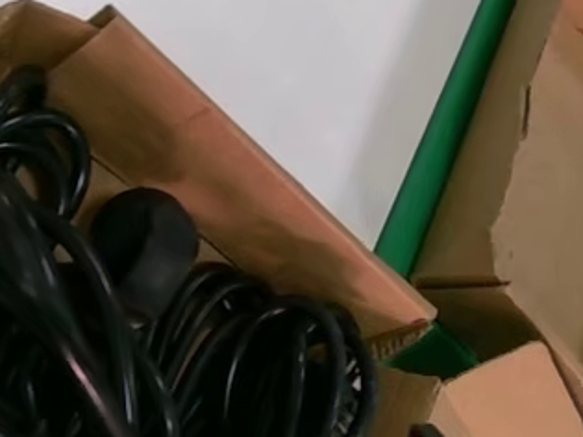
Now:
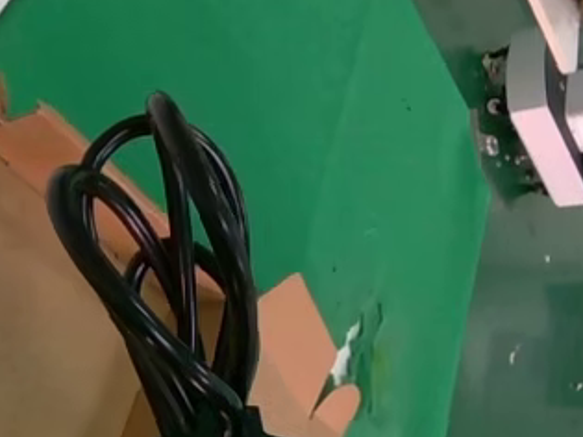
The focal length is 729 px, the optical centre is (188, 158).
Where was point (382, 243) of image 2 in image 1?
out of view
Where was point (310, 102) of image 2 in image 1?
out of view
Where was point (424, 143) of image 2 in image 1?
out of view
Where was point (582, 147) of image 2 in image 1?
out of view
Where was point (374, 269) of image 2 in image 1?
out of view
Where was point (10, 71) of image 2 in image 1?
out of view
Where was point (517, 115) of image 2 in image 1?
out of view
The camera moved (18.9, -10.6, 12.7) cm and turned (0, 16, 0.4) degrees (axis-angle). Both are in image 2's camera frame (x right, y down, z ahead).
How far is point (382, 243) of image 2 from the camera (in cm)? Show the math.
In image 1: out of view, so can't triangulate
Estimated depth ≈ 68.2 cm
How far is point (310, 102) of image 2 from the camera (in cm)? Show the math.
In image 1: out of view, so can't triangulate
Estimated depth ≈ 62.3 cm
